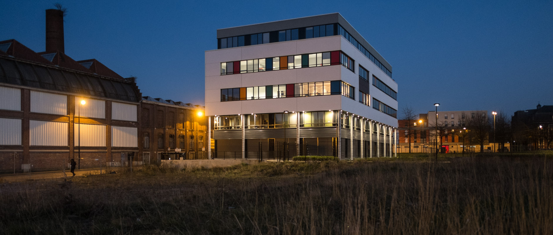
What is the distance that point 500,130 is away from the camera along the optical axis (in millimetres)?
62788

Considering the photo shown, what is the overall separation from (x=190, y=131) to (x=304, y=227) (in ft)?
222

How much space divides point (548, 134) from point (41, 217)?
79.1 m

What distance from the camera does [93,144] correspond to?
53391 mm

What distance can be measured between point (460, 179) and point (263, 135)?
4076 cm

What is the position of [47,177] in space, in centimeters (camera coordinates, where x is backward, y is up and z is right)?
(-3120, -460, -1754)

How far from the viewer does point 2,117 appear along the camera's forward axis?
142 ft

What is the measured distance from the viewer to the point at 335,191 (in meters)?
10.8

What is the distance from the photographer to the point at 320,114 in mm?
50088

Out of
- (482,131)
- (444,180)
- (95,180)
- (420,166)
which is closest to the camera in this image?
(444,180)

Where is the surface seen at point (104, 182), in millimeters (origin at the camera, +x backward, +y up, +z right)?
(-23613, -3753, -9953)

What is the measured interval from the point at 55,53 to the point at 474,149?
70898 mm

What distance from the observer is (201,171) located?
3438 cm

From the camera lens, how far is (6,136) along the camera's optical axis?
43398 millimetres

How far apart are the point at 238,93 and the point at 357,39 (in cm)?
1912

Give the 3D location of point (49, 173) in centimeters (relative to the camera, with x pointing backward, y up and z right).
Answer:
(-3756, -522, -2095)

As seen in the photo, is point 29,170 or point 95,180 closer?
point 95,180

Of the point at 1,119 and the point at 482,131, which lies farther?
the point at 482,131

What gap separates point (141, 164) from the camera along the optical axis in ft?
150

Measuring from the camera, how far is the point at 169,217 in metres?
9.43

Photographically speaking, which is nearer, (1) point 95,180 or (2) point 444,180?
(2) point 444,180

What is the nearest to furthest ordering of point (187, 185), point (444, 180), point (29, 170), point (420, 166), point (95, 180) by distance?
1. point (444, 180)
2. point (420, 166)
3. point (187, 185)
4. point (95, 180)
5. point (29, 170)

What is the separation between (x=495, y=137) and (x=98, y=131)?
57.3 m
